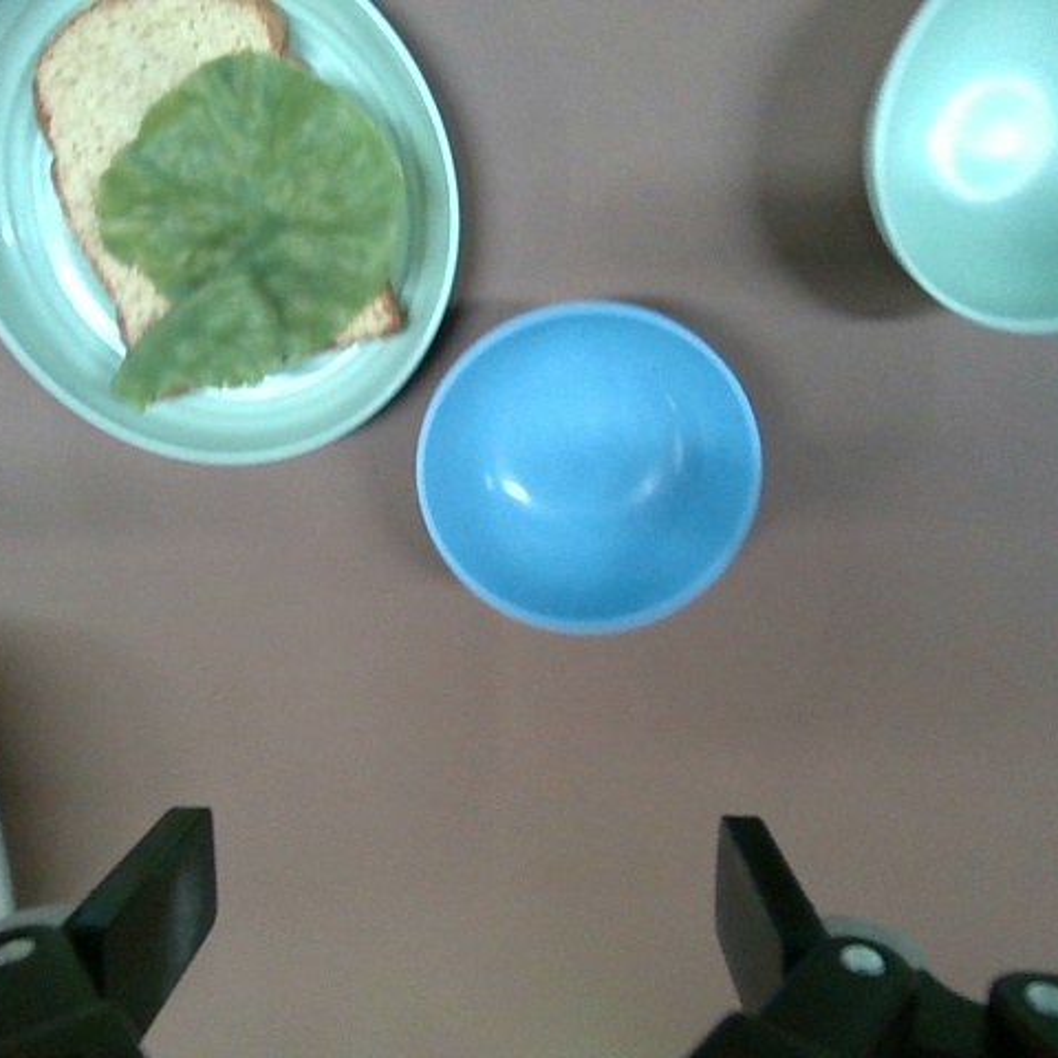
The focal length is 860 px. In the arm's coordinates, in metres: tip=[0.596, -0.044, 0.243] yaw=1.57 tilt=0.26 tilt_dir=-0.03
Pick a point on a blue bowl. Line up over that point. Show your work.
Blue bowl: pixel (589, 457)
Where the gripper would land: (499, 505)
Gap right in the image ~ 0.040 m
Gap up in the image ~ 0.018 m
Image right, in the arm's axes = (cos(yaw), sin(yaw)) = (cos(1.57), sin(1.57)) = (0.001, 1.000)
Image up, in the arm's axes = (-sin(yaw), cos(yaw)) = (-1.000, 0.001)
Move = gap right * image right + gap up * image up = 0.040 * (0.001, 1.000) + 0.018 * (-1.000, 0.001) = (-0.018, 0.040) m
New position = tip + move = (0.596, -0.044) + (-0.018, 0.040) = (0.578, -0.004) m
Length of the move = sqrt((-0.018)**2 + 0.040**2) = 0.044 m
Lined up to begin with (within 0.02 m)? 0.044 >= 0.02, so no
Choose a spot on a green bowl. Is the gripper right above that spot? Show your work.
Green bowl: pixel (1045, 133)
Where the gripper would land: (499, 505)
Gap right in the image ~ 0.216 m
Gap up in the image ~ 0.146 m
Image right, in the arm's axes = (cos(yaw), sin(yaw)) = (cos(1.57), sin(1.57)) = (0.001, 1.000)
Image up, in the arm's axes = (-sin(yaw), cos(yaw)) = (-1.000, 0.001)
Move = gap right * image right + gap up * image up = 0.216 * (0.001, 1.000) + 0.146 * (-1.000, 0.001) = (-0.146, 0.216) m
New position = tip + move = (0.596, -0.044) + (-0.146, 0.216) = (0.450, 0.172) m
Length of the move = sqrt((-0.146)**2 + 0.216**2) = 0.261 m
Lined up (within 0.02 m)? 0.261 >= 0.02, so no
